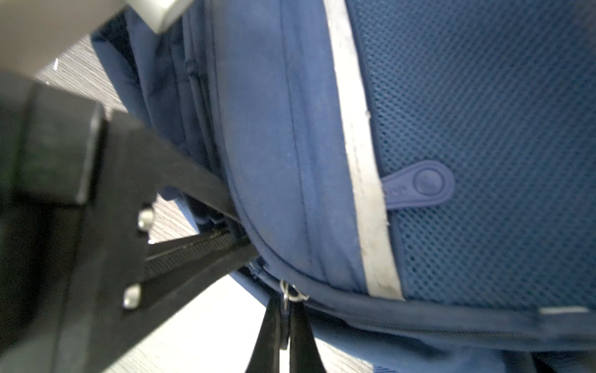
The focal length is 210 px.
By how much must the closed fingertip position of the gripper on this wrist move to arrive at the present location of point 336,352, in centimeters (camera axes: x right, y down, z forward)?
(3.3, 6.0, 5.5)

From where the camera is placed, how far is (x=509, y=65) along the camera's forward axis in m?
0.060

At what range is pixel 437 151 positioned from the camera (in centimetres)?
6.1

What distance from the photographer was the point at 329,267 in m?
0.077

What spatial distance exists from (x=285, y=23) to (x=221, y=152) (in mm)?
52

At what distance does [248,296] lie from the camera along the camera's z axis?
0.161 metres

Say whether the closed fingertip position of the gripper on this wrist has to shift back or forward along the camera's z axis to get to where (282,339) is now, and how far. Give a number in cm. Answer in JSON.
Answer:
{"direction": "back", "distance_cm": 2.4}

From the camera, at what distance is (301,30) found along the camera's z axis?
7.4 cm

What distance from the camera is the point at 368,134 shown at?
65 millimetres

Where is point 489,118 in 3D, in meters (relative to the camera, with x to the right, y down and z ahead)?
(0.058, -0.019, 0.060)

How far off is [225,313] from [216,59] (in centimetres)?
16.1

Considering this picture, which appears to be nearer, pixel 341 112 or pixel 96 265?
pixel 96 265

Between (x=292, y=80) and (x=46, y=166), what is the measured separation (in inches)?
2.72

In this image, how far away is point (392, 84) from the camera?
2.56 inches

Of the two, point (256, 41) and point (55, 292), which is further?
point (256, 41)

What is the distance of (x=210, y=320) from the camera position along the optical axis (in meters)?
0.163

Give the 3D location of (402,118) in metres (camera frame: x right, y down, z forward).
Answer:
(0.034, -0.020, 0.064)

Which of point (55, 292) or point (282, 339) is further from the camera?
point (282, 339)

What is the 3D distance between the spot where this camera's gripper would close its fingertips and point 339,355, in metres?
0.090

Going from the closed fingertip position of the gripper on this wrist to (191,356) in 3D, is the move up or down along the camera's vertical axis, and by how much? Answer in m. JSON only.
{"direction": "down", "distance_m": 0.074}

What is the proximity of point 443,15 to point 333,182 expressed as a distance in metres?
0.059

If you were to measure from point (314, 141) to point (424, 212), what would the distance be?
1.57 inches

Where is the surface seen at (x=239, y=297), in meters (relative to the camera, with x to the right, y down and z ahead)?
(-0.039, 0.079, 0.161)

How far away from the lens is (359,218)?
6.9 cm

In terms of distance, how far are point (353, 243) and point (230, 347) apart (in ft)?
0.483
